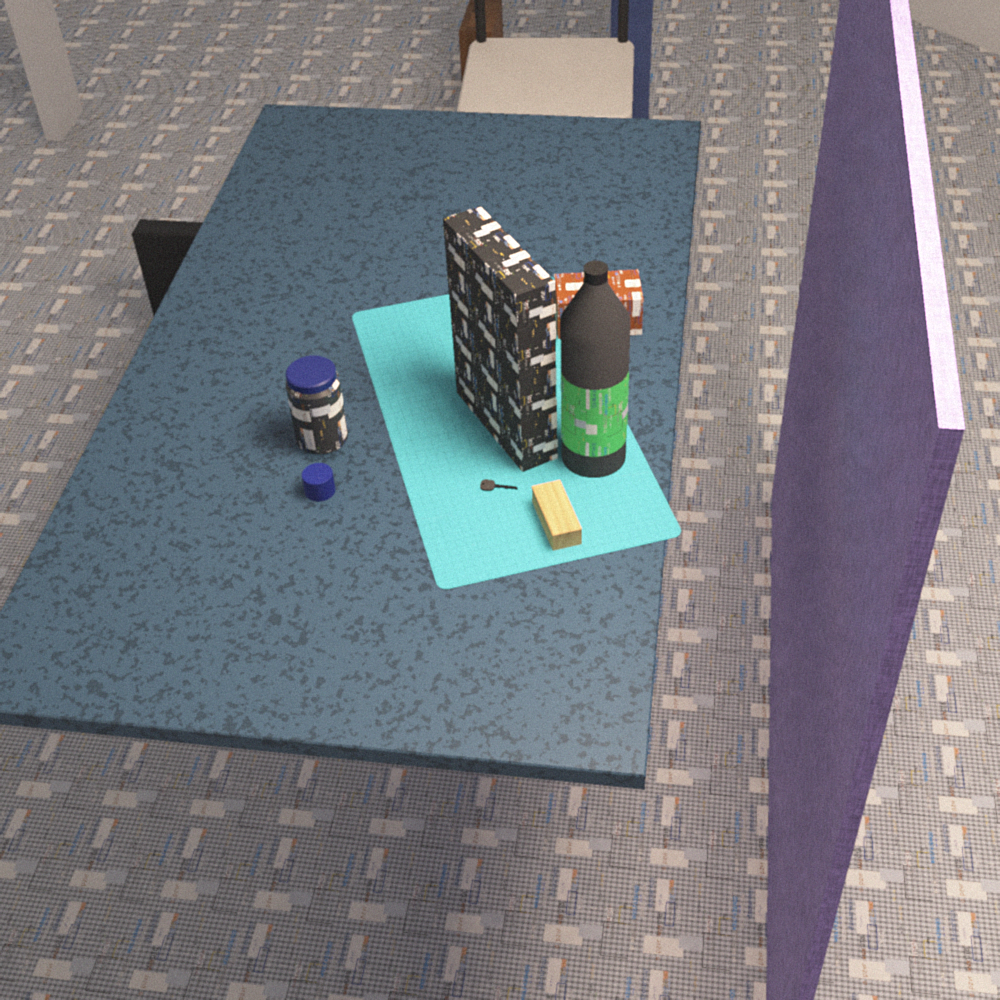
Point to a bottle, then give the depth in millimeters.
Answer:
[594,377], 1739 millimeters

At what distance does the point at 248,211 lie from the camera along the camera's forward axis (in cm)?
235.7

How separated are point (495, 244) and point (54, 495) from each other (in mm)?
1828

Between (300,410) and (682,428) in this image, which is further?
(682,428)

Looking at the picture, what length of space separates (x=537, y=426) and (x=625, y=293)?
1.058 feet

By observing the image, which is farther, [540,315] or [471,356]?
[471,356]

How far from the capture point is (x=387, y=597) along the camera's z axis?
1728mm

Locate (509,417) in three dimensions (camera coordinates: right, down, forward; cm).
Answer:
(1.3, -10.9, 184.1)

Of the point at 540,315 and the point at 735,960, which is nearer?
the point at 540,315

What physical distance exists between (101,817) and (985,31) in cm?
368.0

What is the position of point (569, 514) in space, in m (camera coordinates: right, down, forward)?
(0.089, 0.019, 1.773)

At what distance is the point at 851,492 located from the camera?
5.425 feet

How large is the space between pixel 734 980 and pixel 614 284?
1177 mm

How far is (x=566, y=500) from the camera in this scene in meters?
1.791

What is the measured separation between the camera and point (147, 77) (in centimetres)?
463.4

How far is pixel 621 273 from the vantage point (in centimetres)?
207.5

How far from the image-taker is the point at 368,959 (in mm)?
2378

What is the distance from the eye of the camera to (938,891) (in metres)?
2.425

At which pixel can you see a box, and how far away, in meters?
(503,336), 1.752 meters
